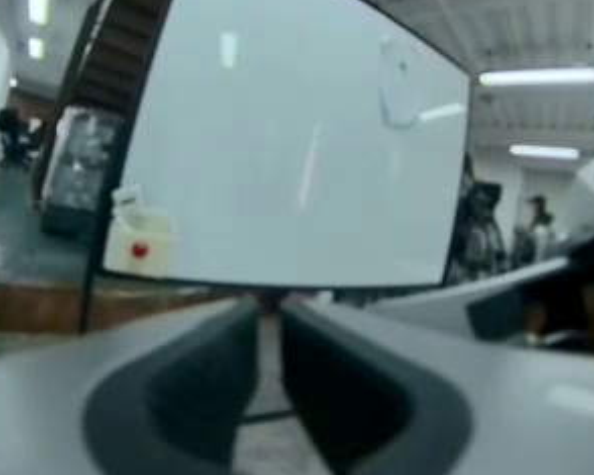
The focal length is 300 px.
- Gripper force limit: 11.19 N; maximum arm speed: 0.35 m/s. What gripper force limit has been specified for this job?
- 11.19 N
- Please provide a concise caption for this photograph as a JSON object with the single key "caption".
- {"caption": "A wrist-level view of a whiteboard in an indoor workspace, with gripper jaws in the foreground"}
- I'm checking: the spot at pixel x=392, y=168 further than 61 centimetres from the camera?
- Yep
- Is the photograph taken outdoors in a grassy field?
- No, it is indoors.
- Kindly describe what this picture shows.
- The picture shows dark gripper jaws in the foreground facing a dark-framed whiteboard, with a pale object bearing a red round spot at its lower left and a room with ceiling lights behind it.
